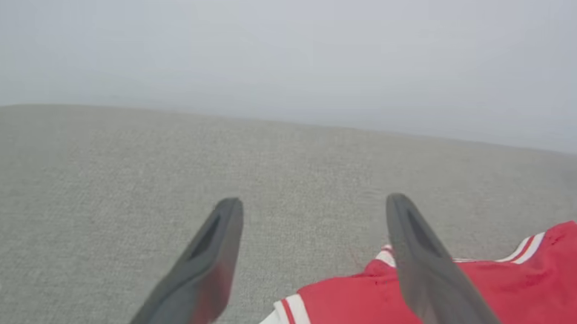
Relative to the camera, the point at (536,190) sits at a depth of thirty-seven centimetres.
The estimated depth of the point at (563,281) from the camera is twenty-four centimetres.
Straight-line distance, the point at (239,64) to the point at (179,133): twenty-one centimetres.
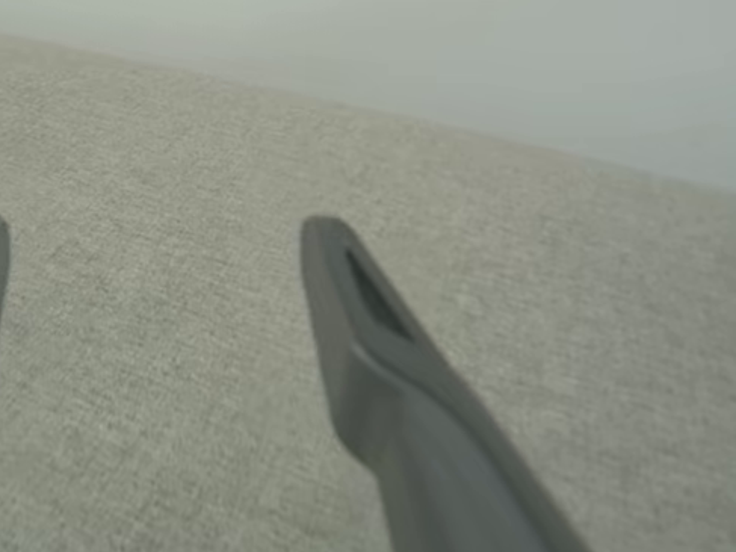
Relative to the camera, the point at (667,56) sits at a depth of forty-four centimetres.
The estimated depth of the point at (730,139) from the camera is forty-six centimetres.
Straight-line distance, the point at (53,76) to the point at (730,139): thirty-seven centimetres.
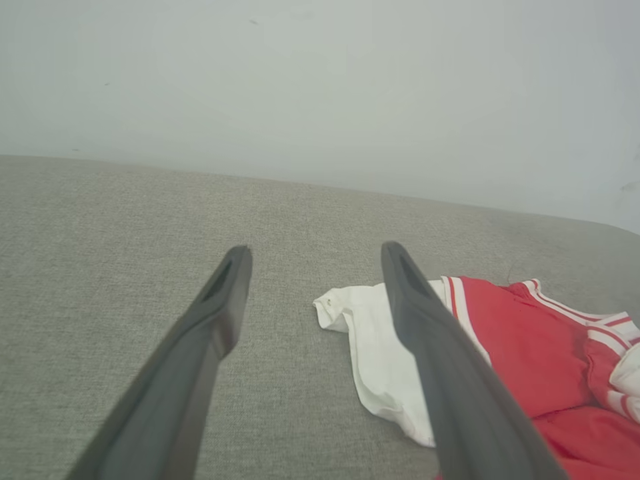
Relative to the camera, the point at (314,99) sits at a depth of fifty-one centimetres.
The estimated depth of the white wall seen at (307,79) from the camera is forty-nine centimetres.
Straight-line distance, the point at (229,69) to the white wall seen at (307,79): twelve centimetres.
